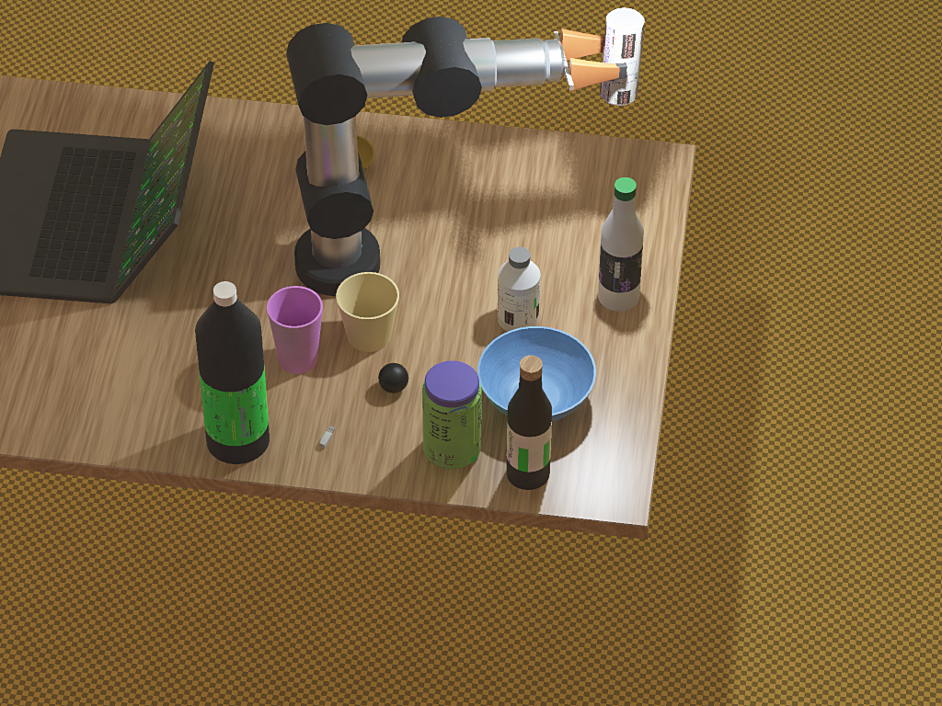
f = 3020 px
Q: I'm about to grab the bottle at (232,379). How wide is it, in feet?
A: Looks like 0.3 feet.
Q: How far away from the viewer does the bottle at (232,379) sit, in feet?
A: Approximately 13.2 feet.
